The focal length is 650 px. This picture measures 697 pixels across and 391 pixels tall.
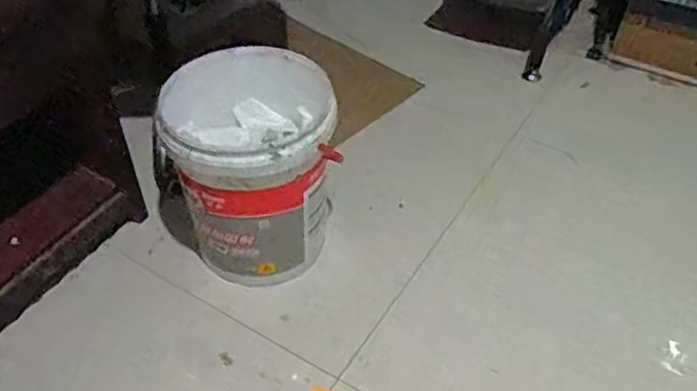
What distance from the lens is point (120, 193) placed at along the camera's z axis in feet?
4.532

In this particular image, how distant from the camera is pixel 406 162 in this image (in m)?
1.536

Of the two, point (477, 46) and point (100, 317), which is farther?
point (477, 46)

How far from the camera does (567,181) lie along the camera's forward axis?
1512mm

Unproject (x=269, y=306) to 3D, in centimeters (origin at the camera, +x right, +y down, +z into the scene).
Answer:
(-15.6, 21.8, 125.5)

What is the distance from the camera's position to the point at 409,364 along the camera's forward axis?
1.201 meters

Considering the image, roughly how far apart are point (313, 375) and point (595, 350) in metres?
0.509

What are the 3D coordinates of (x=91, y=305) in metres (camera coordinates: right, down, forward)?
(-0.514, 0.220, 1.248)

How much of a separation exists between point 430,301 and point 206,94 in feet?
1.931

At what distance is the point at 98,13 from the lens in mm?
1249

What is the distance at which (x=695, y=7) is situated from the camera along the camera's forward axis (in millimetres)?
1778

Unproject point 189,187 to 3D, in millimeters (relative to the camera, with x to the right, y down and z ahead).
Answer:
(-292, -15, 1168)

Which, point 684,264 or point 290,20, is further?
point 290,20

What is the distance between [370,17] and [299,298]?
111.2 cm

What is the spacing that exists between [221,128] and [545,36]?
1.055 metres

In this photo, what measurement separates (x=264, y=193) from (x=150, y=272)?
13.80 inches

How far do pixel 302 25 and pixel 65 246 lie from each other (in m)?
1.088

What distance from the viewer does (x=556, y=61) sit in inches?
75.69

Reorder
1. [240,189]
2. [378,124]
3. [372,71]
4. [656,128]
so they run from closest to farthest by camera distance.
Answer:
[240,189], [378,124], [656,128], [372,71]

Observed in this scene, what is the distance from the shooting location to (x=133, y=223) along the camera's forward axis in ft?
4.531

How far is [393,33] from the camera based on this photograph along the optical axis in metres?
2.089

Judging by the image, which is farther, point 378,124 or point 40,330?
point 378,124

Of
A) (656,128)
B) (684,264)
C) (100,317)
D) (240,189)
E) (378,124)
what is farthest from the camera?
(656,128)
